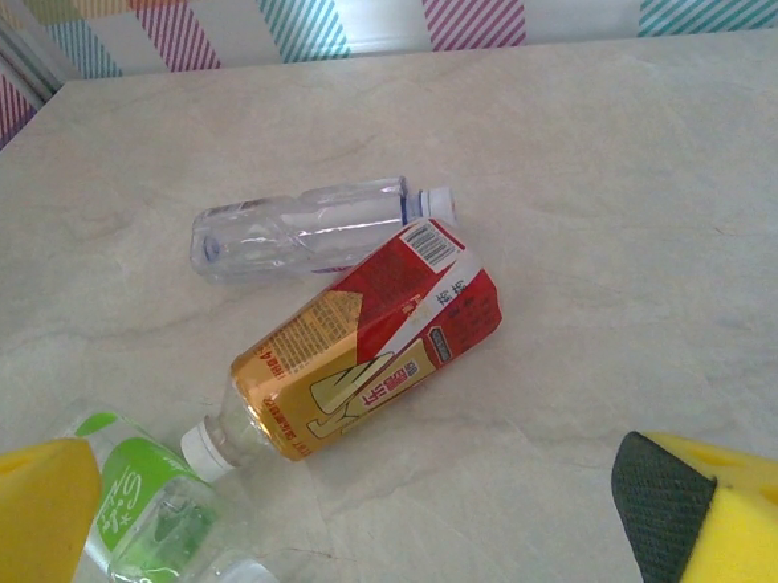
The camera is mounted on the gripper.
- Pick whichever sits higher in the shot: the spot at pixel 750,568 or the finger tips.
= the finger tips
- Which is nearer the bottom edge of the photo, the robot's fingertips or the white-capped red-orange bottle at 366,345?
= the robot's fingertips
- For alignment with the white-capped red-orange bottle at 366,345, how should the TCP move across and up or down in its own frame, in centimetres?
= right by 0.7 and down by 7.4
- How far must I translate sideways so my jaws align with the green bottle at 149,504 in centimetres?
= left by 9.6
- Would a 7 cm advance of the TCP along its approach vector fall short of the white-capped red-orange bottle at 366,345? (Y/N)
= Y
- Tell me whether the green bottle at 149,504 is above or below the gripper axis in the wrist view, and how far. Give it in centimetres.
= down by 13.6
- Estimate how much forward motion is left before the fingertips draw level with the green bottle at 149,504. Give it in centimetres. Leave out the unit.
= 10.2
